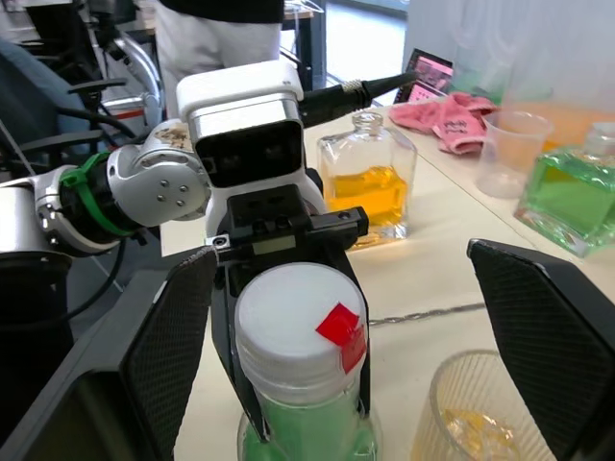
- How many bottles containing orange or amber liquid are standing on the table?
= One bottle
- I'd like to know which is nearer the camera: the square bottle at column 365, row 189 or the surface at column 159, row 437.
= surface at column 159, row 437
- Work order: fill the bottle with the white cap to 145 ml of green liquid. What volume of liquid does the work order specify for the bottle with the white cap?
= The work order specifies 145 ml.
- is the surface at column 399, row 136 more distant from the lens than the surface at column 281, row 258
= Yes.
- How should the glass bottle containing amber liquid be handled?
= Gently, keeping it upright
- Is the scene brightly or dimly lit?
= The scene is brightly lit.
